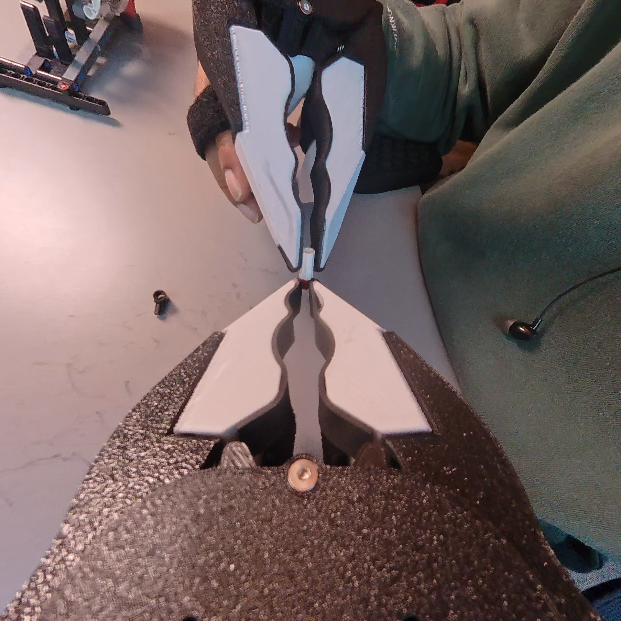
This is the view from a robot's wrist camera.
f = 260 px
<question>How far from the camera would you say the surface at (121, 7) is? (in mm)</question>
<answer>236 mm from the camera.</answer>
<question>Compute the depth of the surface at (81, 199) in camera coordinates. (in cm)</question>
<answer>18.4 cm or so.</answer>
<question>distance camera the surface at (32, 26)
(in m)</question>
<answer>I'd say 0.202 m.</answer>
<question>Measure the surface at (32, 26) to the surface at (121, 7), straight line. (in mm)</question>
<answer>approx 78 mm</answer>
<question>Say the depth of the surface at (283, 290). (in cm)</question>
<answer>The camera is 12.3 cm from the surface at (283, 290).</answer>
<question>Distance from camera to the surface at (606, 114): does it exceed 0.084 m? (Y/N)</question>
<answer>Y</answer>
